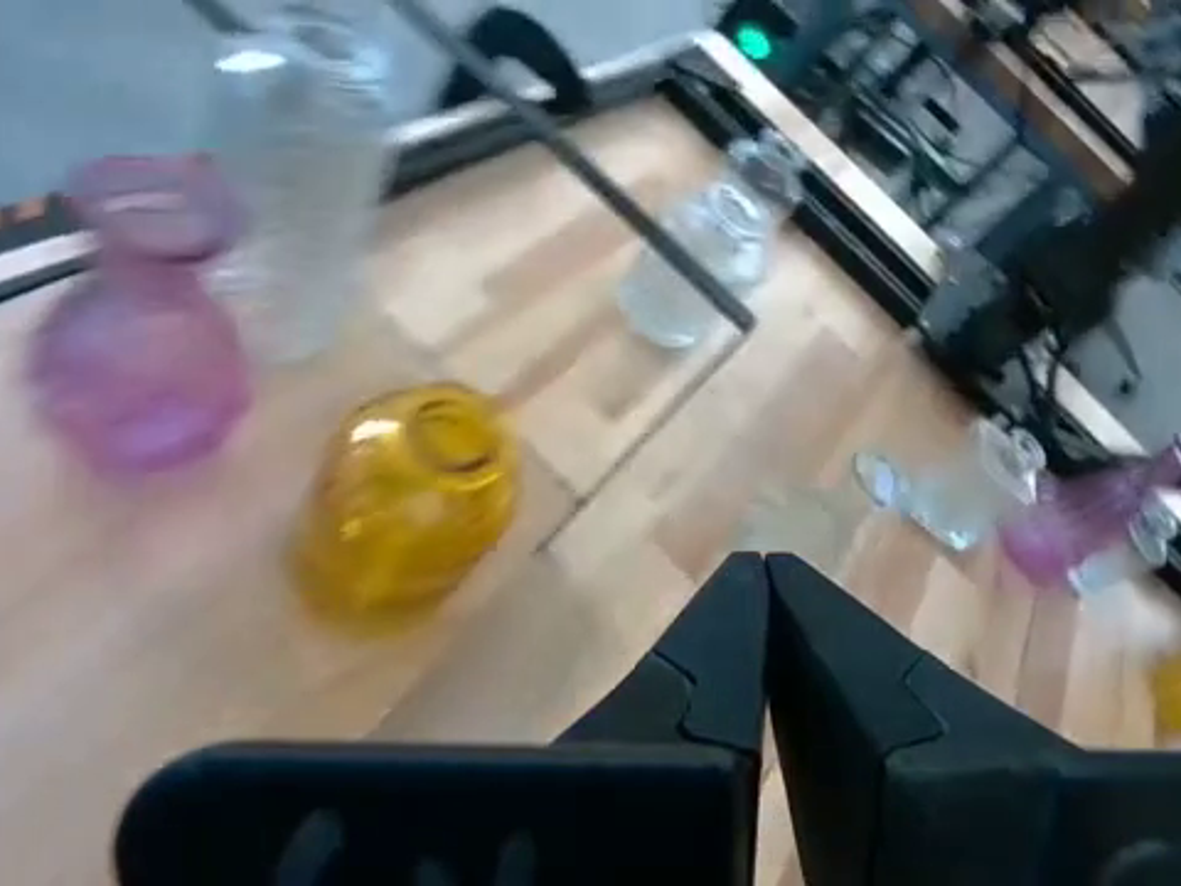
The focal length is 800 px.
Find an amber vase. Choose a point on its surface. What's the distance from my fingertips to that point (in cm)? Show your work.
Where the fingertips would meet: at (772, 589), depth ≈ 11.0 cm
Amber vase: at (412, 495), depth ≈ 23.6 cm
Forward = object depth - fingertip depth = 23.6 - 11.0 = 12.6 cm
Right of the fingertips ≈ -9.5 cm
Down from the fingertips ≈ -0.5 cm
Distance = √(forward² + right² + down²) = √(12.6² + (-9.5)² + (-0.5)²) = 15.8 cm
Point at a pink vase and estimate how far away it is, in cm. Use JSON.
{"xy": [141, 380], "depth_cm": 23.1}
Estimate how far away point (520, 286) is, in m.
0.482
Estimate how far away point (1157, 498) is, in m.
0.579
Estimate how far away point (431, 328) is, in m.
0.429
